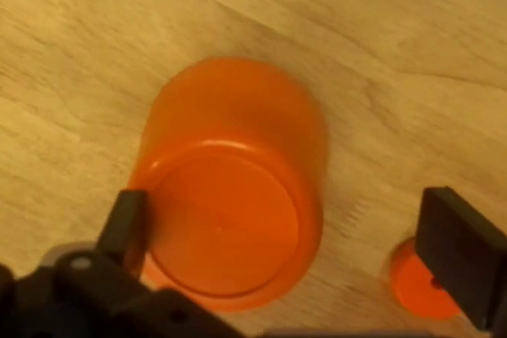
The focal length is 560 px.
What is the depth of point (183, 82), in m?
0.21
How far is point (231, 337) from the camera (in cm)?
8.7
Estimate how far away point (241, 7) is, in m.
0.22
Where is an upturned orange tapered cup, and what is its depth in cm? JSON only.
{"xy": [227, 223], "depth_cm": 15.8}
